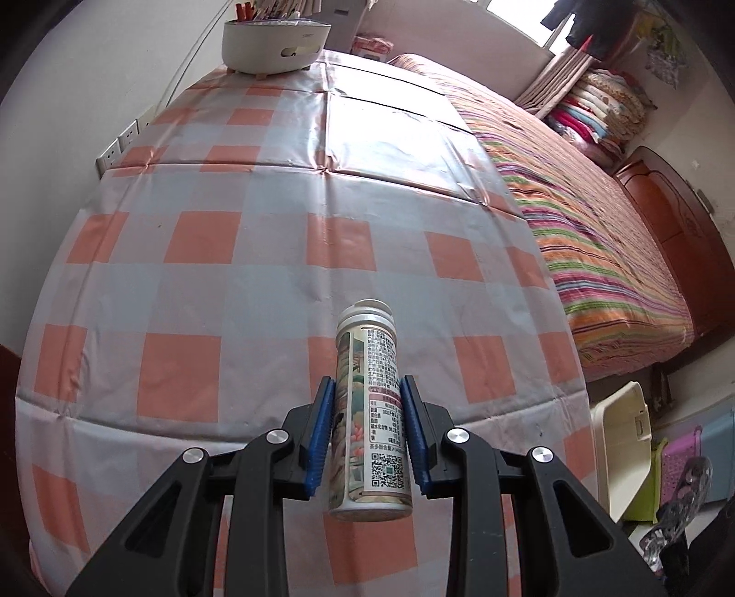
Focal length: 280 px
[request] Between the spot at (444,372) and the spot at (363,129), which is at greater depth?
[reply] spot at (363,129)
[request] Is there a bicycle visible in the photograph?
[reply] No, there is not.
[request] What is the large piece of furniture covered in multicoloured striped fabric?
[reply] A bed.
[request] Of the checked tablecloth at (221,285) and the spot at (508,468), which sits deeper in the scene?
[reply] checked tablecloth at (221,285)
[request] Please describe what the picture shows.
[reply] A black gripper with blue pads is positioned around a white cylindrical container on a table with a checked covering, with a bed and various household items in the background.
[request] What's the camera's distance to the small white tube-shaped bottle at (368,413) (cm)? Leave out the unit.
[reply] 9.5
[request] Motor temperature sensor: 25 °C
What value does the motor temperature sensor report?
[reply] The motor temperature sensor reports 25 °C.
